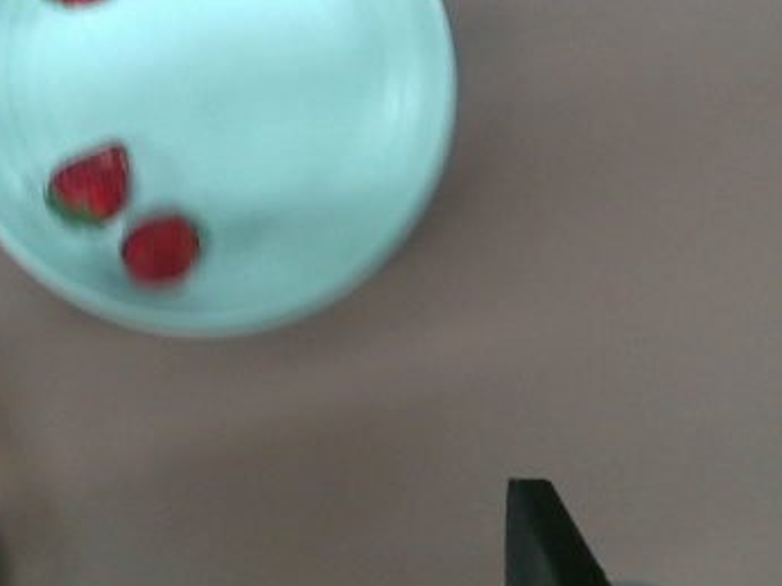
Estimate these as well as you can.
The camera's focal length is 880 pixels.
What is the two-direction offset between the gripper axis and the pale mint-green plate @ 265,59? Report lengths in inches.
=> 0.2 in to the left, 3.5 in up.
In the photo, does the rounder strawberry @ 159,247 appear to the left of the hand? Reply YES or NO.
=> YES.
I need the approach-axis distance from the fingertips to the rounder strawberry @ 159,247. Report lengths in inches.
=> About 7.6 in.
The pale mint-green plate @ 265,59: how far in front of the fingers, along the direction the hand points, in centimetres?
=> About 20.0 cm.
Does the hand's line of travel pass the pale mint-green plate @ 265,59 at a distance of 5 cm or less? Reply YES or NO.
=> NO.
